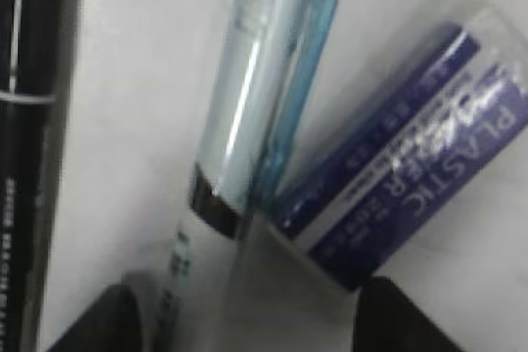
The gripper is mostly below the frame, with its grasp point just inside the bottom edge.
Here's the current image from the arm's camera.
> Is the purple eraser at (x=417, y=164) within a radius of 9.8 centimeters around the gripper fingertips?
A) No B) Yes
B) Yes
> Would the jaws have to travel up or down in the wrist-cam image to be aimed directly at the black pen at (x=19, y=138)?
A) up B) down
A) up
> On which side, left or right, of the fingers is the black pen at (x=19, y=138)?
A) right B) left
B) left
